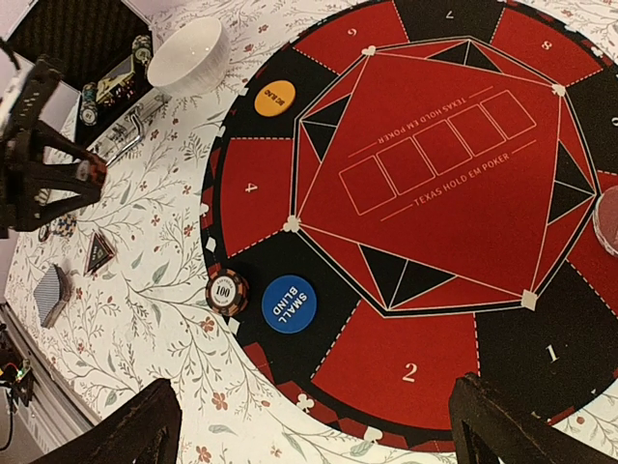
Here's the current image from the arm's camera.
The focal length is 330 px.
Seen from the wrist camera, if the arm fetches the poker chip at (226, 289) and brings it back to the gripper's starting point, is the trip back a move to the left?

no

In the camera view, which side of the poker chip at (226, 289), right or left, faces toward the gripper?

right

